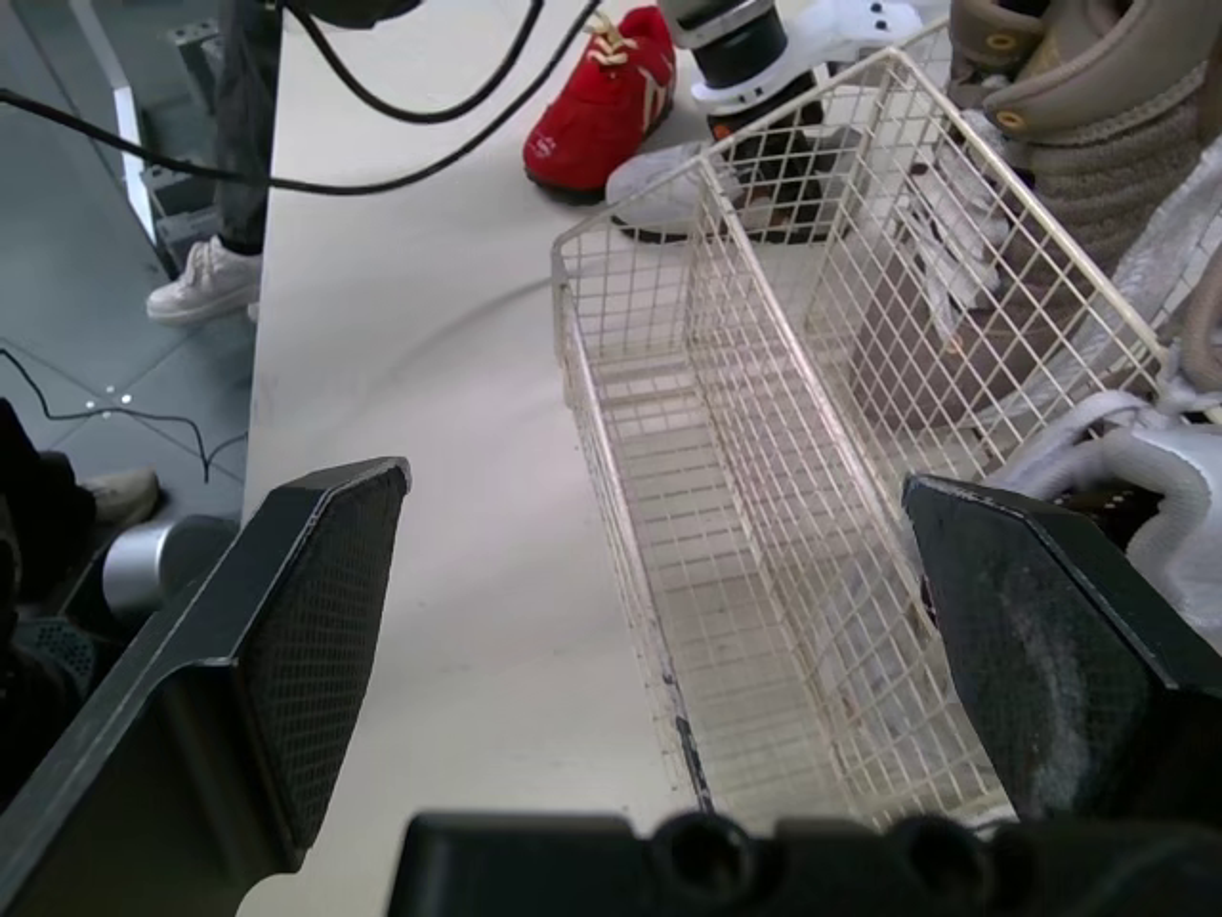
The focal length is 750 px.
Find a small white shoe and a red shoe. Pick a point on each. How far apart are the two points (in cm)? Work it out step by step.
Small white shoe: at (218, 281), depth ~ 115.4 cm
Red shoe: at (617, 96), depth ~ 48.6 cm
Gap in the image plane ~ 61.0 cm
Depth gap = 115.4 - 48.6 = 66.8 cm
Straight-line distance = sqrt(gap in the image plane**2 + depth gap**2) = sqrt(61.0**2 + 66.8**2) = 90.5 cm
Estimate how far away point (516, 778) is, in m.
0.296
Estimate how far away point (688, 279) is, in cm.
36.6
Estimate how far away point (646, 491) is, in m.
0.371
